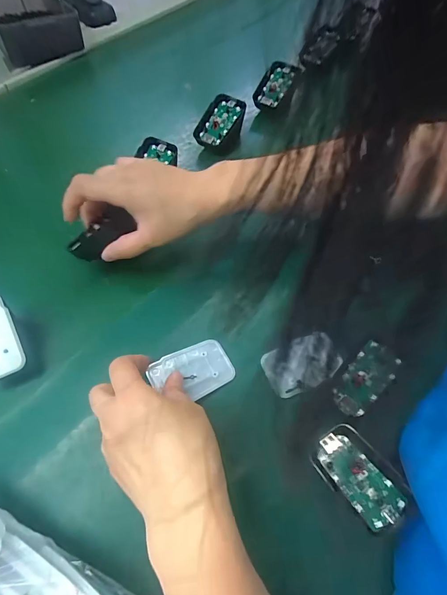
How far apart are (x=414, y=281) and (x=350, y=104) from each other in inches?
14.75

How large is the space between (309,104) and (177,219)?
0.355 meters

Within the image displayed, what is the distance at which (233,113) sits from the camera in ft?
1.395

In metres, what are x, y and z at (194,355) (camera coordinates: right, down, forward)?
(-0.025, 0.053, 0.287)

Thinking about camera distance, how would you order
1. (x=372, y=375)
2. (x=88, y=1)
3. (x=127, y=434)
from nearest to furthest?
(x=127, y=434), (x=372, y=375), (x=88, y=1)

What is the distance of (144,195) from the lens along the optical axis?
0.898 feet

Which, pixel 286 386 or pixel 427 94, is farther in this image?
pixel 427 94

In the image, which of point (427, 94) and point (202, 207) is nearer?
point (202, 207)

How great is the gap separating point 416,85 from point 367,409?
0.560 meters

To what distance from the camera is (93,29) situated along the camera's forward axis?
56.1 centimetres

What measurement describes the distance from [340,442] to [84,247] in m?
0.276

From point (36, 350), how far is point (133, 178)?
1.542 feet

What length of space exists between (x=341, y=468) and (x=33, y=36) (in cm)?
64.4

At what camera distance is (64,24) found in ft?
1.617

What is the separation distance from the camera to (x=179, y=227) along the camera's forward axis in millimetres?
286

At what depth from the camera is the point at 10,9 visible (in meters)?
0.553

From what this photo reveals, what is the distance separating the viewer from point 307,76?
0.497m

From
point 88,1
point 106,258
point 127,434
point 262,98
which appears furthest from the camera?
point 88,1

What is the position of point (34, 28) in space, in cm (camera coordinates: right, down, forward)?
(-25.8, -36.6, 47.2)

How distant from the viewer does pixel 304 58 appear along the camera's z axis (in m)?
0.516

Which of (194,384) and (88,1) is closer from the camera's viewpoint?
(194,384)

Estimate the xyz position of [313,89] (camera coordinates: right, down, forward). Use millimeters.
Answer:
(131, -301, 500)

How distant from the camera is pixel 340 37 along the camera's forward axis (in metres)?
0.528
